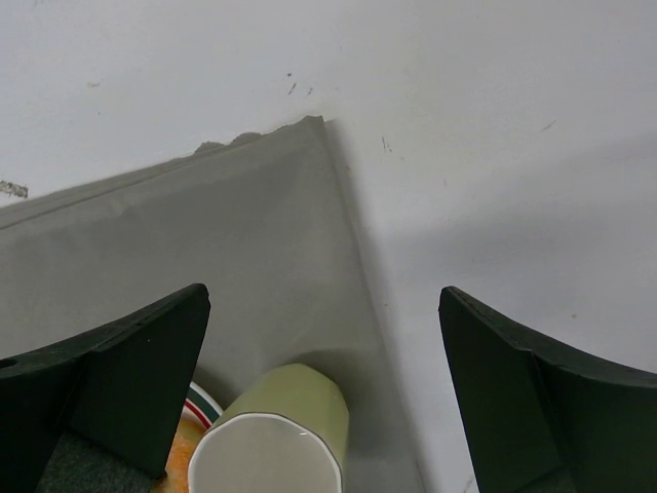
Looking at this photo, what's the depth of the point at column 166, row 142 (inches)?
12.9 inches
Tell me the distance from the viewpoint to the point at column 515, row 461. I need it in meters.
0.083 meters
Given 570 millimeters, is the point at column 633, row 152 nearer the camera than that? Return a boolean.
true
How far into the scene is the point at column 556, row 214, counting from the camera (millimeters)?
298 millimeters
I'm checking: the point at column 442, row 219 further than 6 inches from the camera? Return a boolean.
true
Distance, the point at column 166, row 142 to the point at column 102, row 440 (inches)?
11.3 inches
